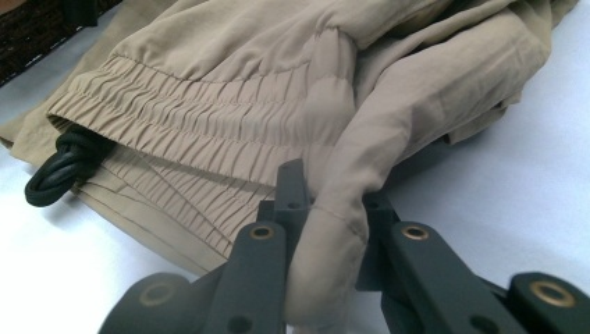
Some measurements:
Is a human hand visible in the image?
No, there is none.
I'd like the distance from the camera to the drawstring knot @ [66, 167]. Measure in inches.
about 6.9 inches
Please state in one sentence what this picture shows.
A dark robotic gripper holds a fold of a tan garment with an elasticated band, which lies on a white surface.
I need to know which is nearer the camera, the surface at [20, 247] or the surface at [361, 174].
the surface at [361, 174]
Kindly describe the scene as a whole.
A crumpled tan garment with a gathered elastic band and a dark cord lies on a plain white surface. The dark jaws of a gripper enter from the bottom of the view, with a fold of the fabric between them. A dark brown, woven-looking object is partly visible in the upper left corner.
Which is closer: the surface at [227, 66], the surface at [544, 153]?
the surface at [544, 153]
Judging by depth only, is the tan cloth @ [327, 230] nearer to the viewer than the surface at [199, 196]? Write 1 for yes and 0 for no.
1
